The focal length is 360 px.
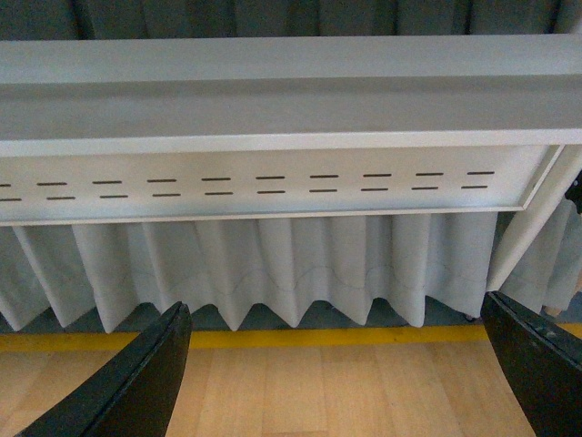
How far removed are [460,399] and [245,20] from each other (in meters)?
0.738

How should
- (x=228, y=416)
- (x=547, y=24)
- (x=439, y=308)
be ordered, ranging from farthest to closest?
(x=439, y=308) > (x=228, y=416) > (x=547, y=24)

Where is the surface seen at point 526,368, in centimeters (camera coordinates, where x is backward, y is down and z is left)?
(-8.2, 3.3, -5.4)

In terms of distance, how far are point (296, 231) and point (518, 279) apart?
0.472 m

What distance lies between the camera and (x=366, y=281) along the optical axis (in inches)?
30.00

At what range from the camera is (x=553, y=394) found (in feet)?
0.247

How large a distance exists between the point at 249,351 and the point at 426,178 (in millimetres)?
473

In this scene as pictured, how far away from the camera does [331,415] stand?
639 millimetres

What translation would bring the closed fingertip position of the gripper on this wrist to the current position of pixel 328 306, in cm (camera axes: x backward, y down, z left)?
(-67.7, 15.6, -7.2)

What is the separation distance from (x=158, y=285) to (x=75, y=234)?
190 millimetres

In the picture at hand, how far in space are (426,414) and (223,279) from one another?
1.471ft

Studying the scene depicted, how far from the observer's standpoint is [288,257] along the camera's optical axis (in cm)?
71.0

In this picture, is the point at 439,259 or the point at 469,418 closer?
the point at 469,418

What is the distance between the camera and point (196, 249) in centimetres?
74.0

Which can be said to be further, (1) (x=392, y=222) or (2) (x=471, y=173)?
(1) (x=392, y=222)

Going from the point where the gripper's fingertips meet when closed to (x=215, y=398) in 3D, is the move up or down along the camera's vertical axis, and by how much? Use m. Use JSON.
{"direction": "down", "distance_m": 0.304}

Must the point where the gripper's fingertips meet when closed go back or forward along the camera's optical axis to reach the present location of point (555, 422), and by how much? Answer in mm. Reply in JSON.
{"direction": "back", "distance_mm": 24}

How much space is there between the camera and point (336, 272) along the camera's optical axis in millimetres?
762

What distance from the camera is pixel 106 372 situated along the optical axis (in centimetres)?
7.3

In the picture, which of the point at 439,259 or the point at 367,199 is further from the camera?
the point at 439,259

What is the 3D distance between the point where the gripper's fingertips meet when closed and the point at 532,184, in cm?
60.2

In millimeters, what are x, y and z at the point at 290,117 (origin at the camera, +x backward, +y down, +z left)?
(-443, -128, 1)

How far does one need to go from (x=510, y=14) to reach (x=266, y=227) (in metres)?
0.509

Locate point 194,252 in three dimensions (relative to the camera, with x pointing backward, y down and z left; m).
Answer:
(-0.741, 0.061, 0.199)

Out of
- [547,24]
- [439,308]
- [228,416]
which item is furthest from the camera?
[439,308]

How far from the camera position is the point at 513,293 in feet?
2.533

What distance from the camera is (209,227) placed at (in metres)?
0.676
